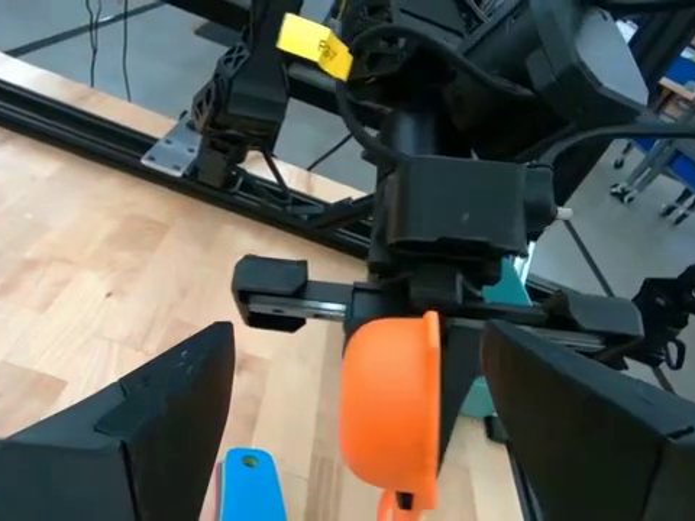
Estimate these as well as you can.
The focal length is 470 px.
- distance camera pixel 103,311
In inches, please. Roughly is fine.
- Approximately 15 in.
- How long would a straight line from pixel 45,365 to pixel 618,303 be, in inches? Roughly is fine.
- My estimate is 14 in.
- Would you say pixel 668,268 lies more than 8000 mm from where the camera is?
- no
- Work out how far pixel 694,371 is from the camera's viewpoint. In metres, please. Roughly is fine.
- The depth is 2.54 m.
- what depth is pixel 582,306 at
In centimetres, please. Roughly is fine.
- I'd estimate 21 cm.
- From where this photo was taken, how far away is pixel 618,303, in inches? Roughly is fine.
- About 8 in.
